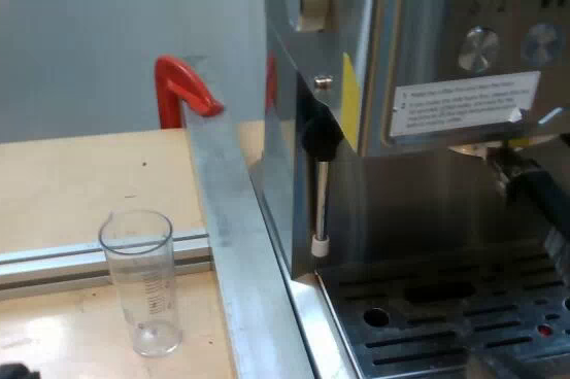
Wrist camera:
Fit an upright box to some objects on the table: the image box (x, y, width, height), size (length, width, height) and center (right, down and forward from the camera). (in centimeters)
clear measuring cup: [99, 210, 83, 146], [4.9, 4.7, 11.1], [-10.5, 7.5, 46.5] cm

